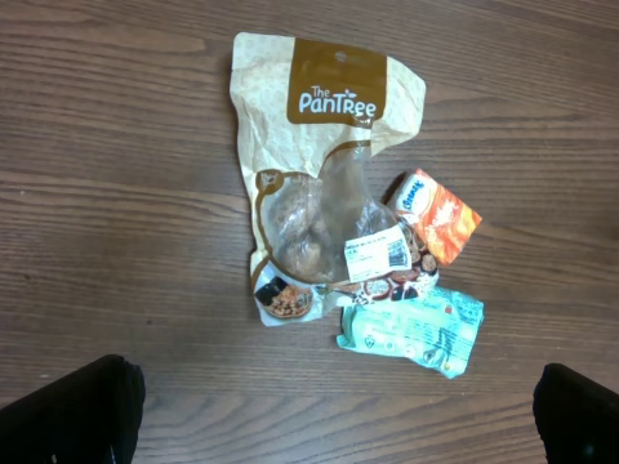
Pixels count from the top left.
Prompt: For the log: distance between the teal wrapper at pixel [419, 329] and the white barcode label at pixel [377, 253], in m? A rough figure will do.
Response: ~0.08 m

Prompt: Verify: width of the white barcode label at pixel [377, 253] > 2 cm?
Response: Yes

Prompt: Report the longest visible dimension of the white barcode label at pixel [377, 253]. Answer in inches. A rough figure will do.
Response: ~2 in

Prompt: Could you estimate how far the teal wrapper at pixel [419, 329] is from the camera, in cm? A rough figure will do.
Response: ~34 cm

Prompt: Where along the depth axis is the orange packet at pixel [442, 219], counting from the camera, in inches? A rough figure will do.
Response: ~14 in

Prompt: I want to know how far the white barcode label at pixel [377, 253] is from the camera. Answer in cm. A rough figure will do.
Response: ~31 cm

